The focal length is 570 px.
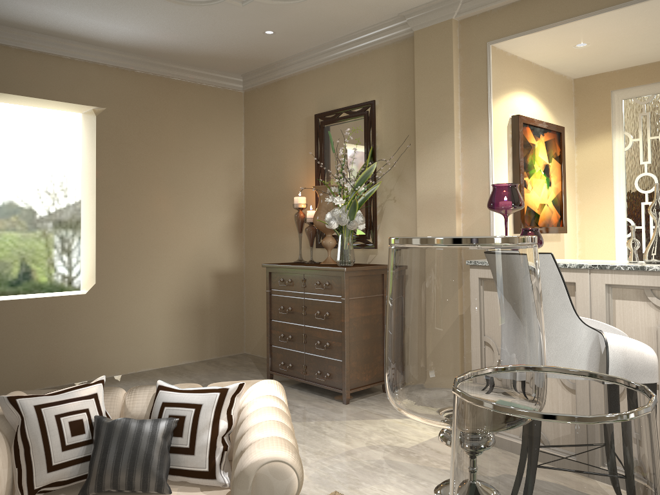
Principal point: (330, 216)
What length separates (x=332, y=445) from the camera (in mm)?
2718

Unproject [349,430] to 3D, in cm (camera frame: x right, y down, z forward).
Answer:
(10, 110, 293)

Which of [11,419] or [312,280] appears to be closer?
[11,419]

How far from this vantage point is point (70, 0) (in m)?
3.30

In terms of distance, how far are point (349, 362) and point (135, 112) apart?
2460 millimetres

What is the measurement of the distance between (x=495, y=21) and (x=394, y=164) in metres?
1.04

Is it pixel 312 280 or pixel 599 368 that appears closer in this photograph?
pixel 599 368

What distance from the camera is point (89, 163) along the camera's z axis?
4.17m

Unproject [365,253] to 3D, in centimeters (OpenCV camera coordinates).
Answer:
(24, 25, 389)

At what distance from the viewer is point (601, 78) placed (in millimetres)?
3817

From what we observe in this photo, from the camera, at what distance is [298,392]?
3642 mm

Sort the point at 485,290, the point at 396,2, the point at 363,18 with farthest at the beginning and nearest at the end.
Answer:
1. the point at 363,18
2. the point at 396,2
3. the point at 485,290

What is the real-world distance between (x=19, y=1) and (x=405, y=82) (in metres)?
2.34

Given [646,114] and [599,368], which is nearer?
[599,368]

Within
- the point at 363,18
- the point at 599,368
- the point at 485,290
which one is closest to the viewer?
the point at 485,290

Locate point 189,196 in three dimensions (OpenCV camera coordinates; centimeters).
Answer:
(-113, -16, 459)

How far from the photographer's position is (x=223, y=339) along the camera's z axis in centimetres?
476

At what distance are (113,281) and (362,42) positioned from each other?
2.45 meters

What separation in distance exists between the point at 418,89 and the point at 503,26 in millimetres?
603

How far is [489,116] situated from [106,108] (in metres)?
2.70

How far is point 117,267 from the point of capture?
13.7 feet

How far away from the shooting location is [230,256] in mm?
4838

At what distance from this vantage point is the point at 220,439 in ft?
4.97
